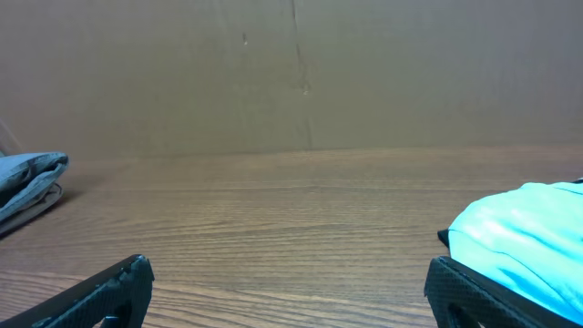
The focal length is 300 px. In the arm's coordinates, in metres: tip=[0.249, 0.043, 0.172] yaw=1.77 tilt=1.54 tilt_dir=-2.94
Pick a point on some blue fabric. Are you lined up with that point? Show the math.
Blue fabric: at (516, 231)
Spot straight below the gripper: below the image
Error right in the image: about 0.220 m
Error up in the image: about 0.176 m
Image right, in the arm's axes = (cos(yaw), sin(yaw)) = (cos(1.77), sin(1.77)) = (-0.198, 0.980)
Image up, in the arm's axes = (-sin(yaw), cos(yaw)) = (-0.980, -0.198)
Move = error right * image right + error up * image up = 0.220 * (-0.198, 0.980) + 0.176 * (-0.980, -0.198) = (-0.216, 0.181) m
Target = tip + move = (0.249, 0.043) + (-0.216, 0.181) = (0.033, 0.224) m
Length of the move = sqrt((-0.216)^2 + 0.181^2) = 0.282 m
Lined up (within 0.02 m)? 0.282 >= 0.02, so no
